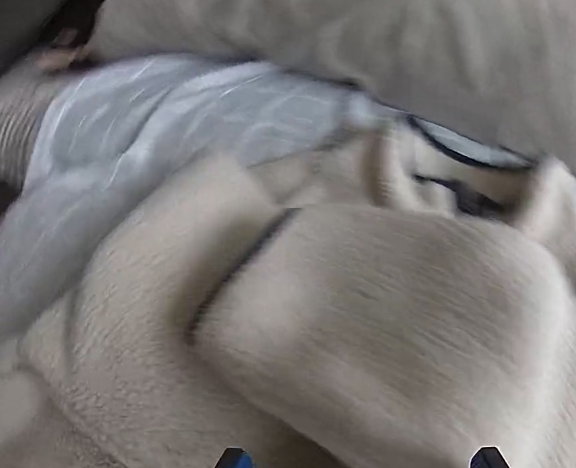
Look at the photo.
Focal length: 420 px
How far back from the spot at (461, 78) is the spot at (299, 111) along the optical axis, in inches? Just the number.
2.2
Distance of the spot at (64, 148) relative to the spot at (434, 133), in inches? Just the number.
17.8
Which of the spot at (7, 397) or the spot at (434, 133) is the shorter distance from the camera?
spot at (7, 397)
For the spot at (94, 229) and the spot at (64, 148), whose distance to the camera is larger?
spot at (64, 148)
